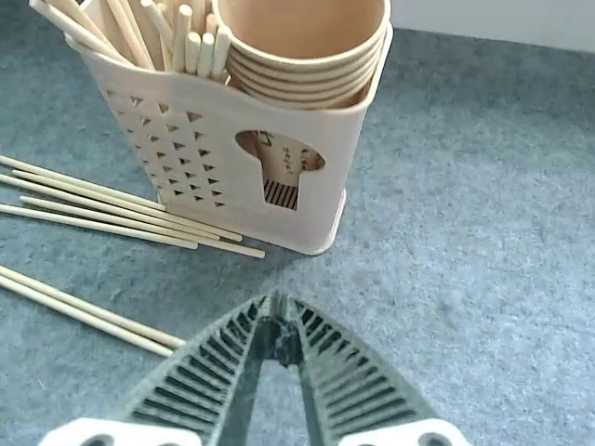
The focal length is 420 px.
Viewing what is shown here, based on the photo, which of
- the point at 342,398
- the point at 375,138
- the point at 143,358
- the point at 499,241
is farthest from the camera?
the point at 375,138

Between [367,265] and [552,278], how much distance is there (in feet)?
0.466

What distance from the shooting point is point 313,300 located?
302 millimetres

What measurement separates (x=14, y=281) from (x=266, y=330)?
0.861ft

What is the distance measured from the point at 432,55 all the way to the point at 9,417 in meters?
0.460

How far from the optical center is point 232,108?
19.7 centimetres

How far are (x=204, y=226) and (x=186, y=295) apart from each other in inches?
2.17

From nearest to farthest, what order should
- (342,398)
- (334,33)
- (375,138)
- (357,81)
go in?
1. (342,398)
2. (357,81)
3. (334,33)
4. (375,138)

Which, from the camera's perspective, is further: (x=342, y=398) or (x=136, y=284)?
(x=136, y=284)

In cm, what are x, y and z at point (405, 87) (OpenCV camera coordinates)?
(9.4, -13.2, 40.7)

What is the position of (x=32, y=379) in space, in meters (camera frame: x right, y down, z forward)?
(-0.176, 0.099, 0.266)

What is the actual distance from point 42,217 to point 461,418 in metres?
0.329

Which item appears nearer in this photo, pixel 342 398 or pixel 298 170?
pixel 342 398

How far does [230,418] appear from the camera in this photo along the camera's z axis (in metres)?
0.085

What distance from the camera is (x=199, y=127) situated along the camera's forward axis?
217mm

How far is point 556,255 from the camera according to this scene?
1.086 ft

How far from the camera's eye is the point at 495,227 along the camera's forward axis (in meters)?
0.340

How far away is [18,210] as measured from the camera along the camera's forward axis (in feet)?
1.040

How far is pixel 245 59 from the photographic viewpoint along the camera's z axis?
0.170 m

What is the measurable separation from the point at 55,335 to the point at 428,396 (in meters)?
0.250

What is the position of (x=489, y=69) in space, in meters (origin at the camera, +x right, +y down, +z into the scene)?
(0.183, -0.156, 0.426)

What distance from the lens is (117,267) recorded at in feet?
1.000

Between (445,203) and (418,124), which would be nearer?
(445,203)
